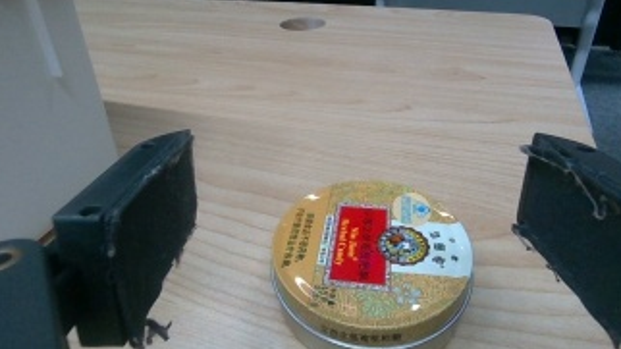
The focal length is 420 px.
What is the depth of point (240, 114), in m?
0.287
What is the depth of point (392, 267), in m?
0.139
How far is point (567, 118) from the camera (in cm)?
26.8
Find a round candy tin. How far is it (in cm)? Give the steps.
Pixel: (371, 270)
Edges: (272, 274), (471, 274)
Apparent span = 471 - 272 = 199 px
Actual span: about 6.5 cm
Depth = focal length * actual span / apparent span = 420 * 6.5 / 199 = 13.7 cm
